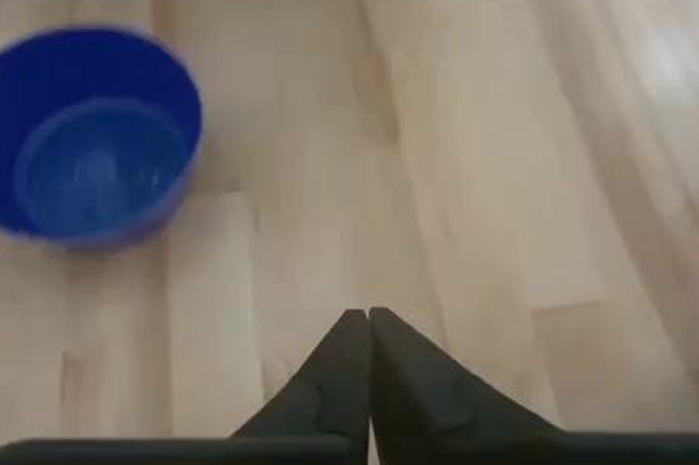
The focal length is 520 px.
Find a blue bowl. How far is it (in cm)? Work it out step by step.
Pixel: (72, 128)
Endpoints: (48, 240), (93, 28)
Size in the image = sqrt((93 - 48)**2 + (240 - 28)**2) = 217 px
Real size ~ 11.0 cm
Depth = focal length * real size / size in the image = 520 * 11.0 / 217 = 26.4 cm
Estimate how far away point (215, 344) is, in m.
0.251
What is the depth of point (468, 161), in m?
0.298
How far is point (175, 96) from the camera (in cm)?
27.4
